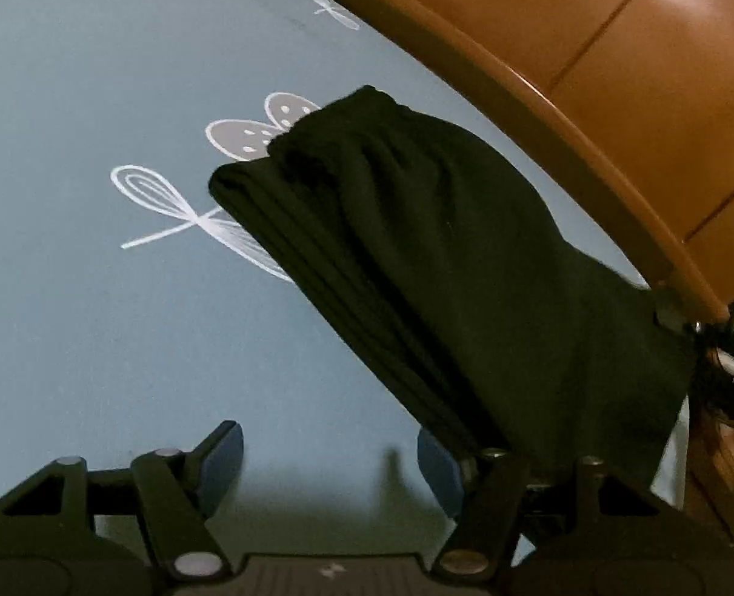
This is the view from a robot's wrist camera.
Say whether the gathered elastic waistband located at (324, 135) is located less than 3.8 inches from the camera that shot this.

no

how far the point at (557, 86) from the glossy curved orange-brown wooden headboard located at (639, 67)

about 4.5 inches

Work out how far the glossy curved orange-brown wooden headboard located at (639, 67) is from the camera's viewpoint.

about 16.5 inches

I want to know how far the point at (407, 32) is from the camera.

about 20.7 inches

